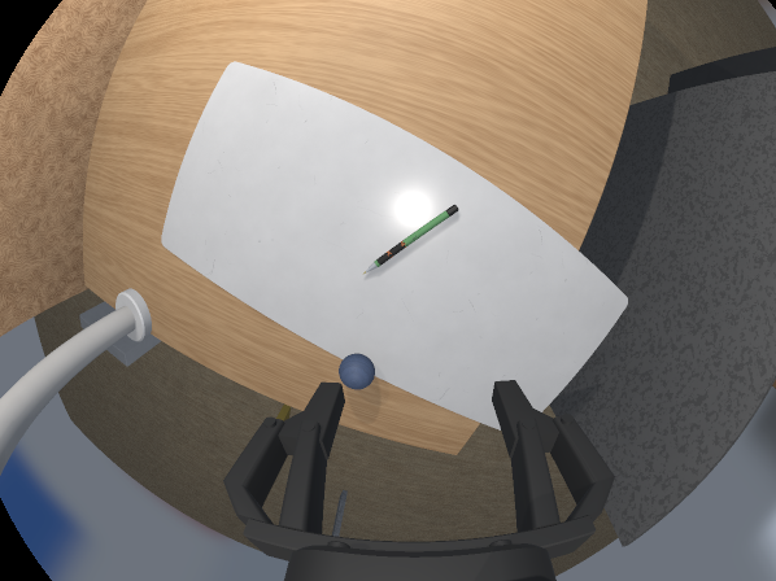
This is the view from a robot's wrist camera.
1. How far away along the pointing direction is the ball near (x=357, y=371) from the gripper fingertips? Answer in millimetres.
161 millimetres
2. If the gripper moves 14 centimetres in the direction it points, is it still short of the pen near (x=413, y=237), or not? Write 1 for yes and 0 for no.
1
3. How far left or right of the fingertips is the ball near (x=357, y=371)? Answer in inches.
left: 2.6 inches
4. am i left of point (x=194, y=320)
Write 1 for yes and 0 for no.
0
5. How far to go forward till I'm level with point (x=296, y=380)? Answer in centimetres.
19.9 centimetres
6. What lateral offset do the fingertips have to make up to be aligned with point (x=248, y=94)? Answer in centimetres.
left: 19.3 centimetres
